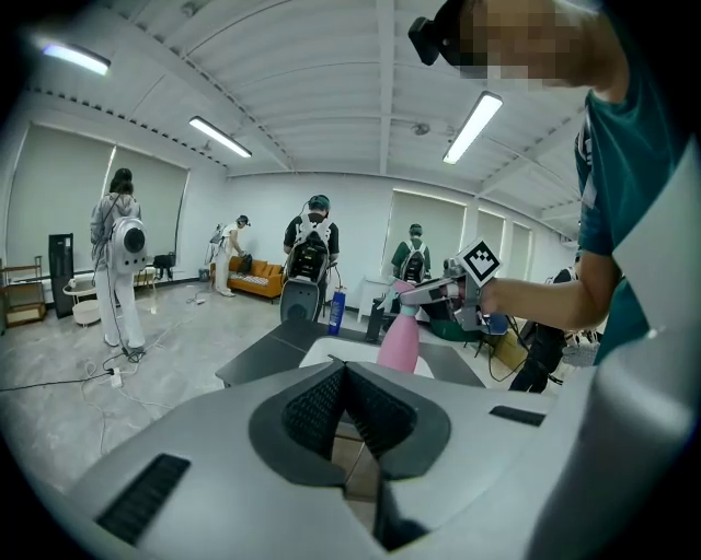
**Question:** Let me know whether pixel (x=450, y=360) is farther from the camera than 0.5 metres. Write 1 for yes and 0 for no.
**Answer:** 1

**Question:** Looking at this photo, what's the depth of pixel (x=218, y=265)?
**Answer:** approx. 2.74 metres

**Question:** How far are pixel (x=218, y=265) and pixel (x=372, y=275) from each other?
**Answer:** approx. 3.09 metres

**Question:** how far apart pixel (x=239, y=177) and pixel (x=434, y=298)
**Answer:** approx. 5.12 metres

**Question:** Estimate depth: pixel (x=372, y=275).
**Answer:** approx. 3.30 metres

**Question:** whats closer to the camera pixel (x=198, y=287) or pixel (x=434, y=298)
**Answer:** pixel (x=434, y=298)

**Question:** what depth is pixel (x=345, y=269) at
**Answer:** approx. 3.35 metres

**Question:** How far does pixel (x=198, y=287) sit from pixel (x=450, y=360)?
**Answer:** approx. 4.46 metres

